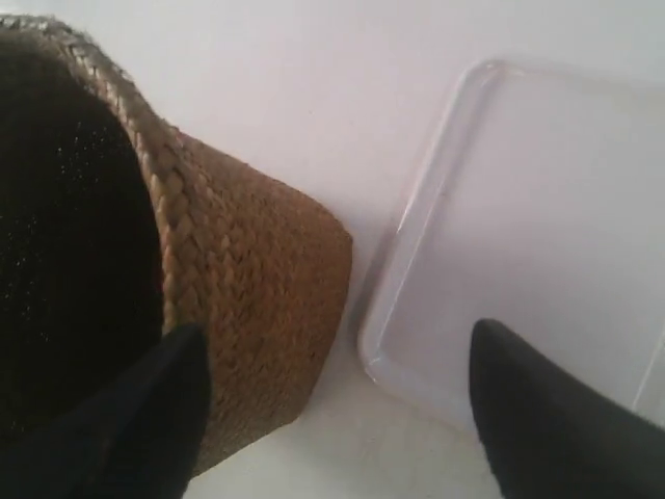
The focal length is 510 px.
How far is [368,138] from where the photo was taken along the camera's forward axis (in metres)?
0.401

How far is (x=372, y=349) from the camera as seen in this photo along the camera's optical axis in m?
0.379

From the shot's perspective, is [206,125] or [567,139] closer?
[567,139]

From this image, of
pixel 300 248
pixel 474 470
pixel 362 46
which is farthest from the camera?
pixel 362 46

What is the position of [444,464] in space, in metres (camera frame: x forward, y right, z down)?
(0.349, 0.076, 0.160)

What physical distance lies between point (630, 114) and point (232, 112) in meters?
0.304

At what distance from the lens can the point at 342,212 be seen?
0.400 metres

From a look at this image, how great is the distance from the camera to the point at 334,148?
0.411m

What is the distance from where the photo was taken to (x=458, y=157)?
374 mm

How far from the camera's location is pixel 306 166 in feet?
1.369

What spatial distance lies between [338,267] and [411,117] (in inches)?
5.09

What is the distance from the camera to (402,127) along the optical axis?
39.2 cm

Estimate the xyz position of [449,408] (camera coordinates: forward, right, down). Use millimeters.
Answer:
(352, 81, 124)

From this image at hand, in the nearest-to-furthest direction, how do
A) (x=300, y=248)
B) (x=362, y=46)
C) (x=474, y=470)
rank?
1. (x=300, y=248)
2. (x=474, y=470)
3. (x=362, y=46)

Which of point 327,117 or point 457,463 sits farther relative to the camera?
point 327,117

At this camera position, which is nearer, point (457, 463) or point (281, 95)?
point (457, 463)

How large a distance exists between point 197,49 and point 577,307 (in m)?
0.379

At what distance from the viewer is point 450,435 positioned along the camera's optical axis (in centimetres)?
35.0

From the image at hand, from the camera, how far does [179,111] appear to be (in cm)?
46.9

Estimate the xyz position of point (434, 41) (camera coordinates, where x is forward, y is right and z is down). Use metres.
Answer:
(0.393, 0.079, -0.142)

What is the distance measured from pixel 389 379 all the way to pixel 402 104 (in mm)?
207

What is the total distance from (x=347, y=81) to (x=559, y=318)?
0.236 meters

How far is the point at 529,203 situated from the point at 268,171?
205mm
